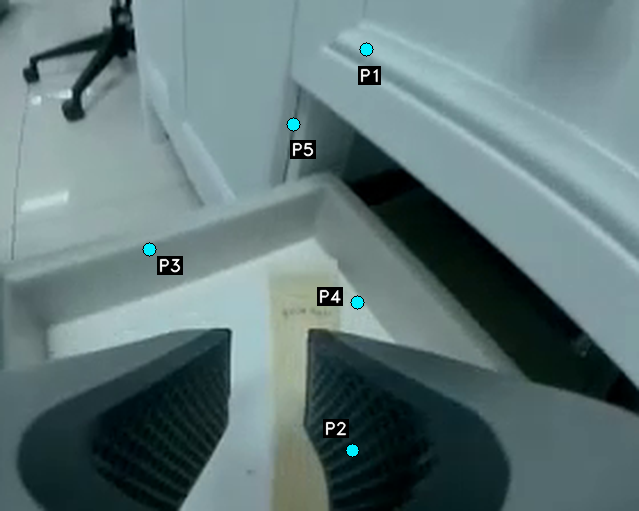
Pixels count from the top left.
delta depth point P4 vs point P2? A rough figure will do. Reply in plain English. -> Point P4 sits 0.15 meters further back.
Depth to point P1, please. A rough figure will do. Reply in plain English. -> About 0.13 meters.
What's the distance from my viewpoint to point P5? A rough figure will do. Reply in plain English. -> Maybe 0.22 meters.
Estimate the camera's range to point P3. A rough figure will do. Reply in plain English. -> Depth: 0.18 meters.
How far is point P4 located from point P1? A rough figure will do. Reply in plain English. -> approx 0.17 meters
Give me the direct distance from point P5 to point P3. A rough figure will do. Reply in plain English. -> The distance is about 0.12 meters.
